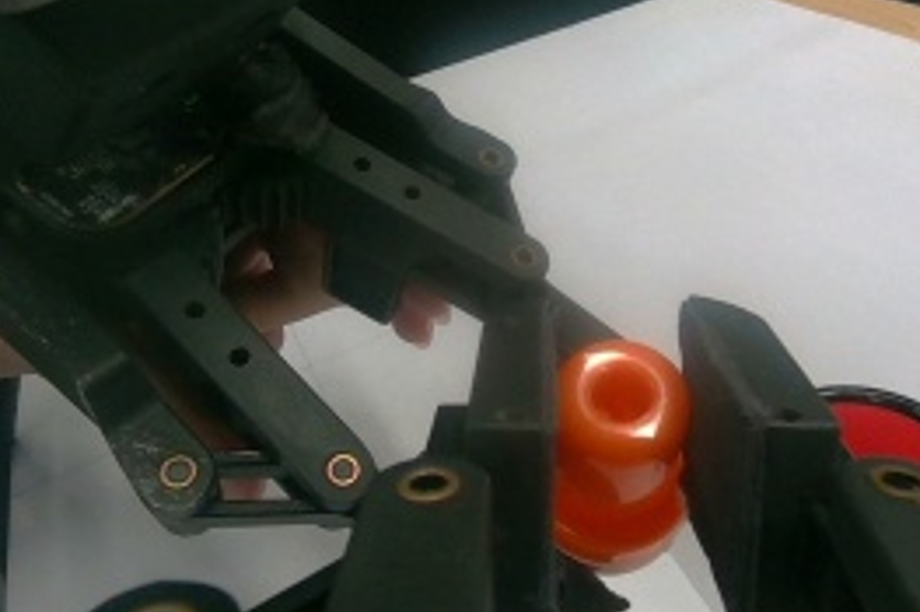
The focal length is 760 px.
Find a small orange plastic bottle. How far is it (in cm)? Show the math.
Location: (620, 386)
Edges: (617, 568), (626, 345)
Size in pixels = √((626 − 617)² + (568 − 345)²) = 223 px
Real size ≈ 2.8 cm
Depth = focal length × real size ÷ size in pixels = 760 × 2.8 ÷ 223 = 9.5 cm
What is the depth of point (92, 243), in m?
0.111
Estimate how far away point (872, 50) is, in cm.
44.4
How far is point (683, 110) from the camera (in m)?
0.418
